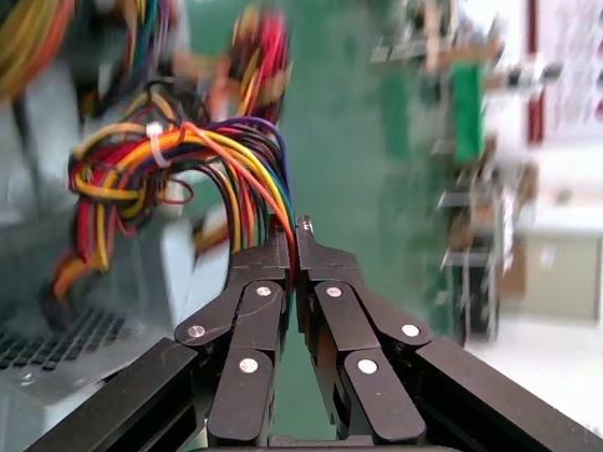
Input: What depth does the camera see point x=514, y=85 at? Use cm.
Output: about 413.4 cm
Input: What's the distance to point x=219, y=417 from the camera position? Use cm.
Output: about 7.7 cm
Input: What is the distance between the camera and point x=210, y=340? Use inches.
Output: about 3.9 in
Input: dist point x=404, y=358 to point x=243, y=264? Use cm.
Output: about 5.1 cm
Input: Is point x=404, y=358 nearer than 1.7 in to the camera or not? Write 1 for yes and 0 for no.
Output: 0
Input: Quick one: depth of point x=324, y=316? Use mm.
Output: about 108 mm
